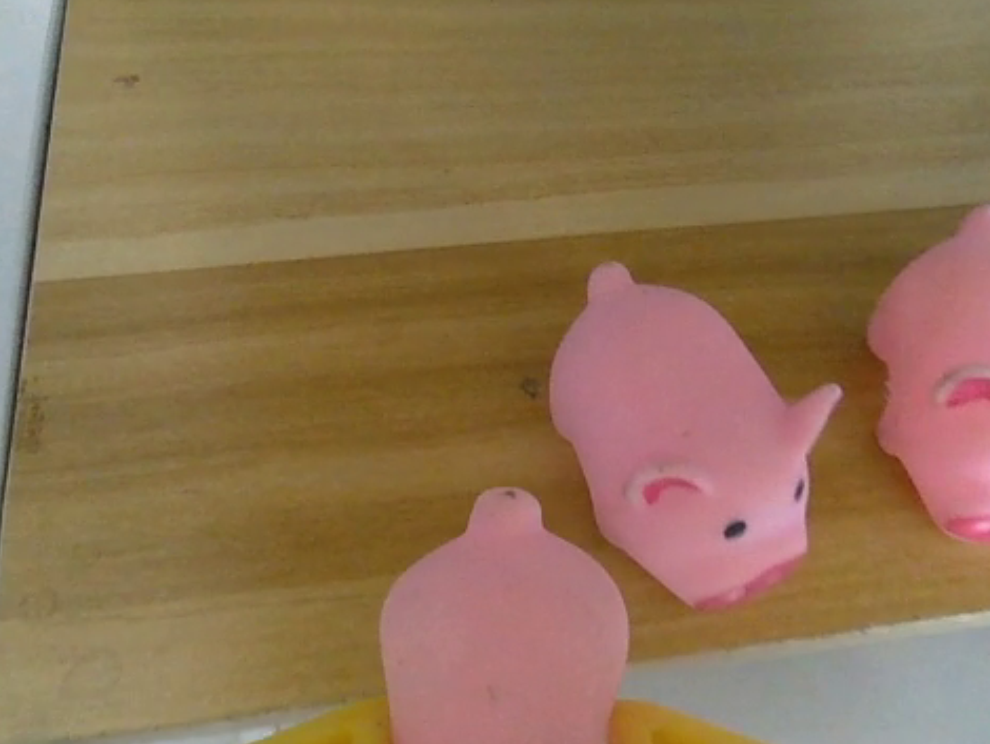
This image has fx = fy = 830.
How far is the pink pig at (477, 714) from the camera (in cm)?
7.9
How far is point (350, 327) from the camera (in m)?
0.143
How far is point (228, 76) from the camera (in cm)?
16.8
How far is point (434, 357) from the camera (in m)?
0.141
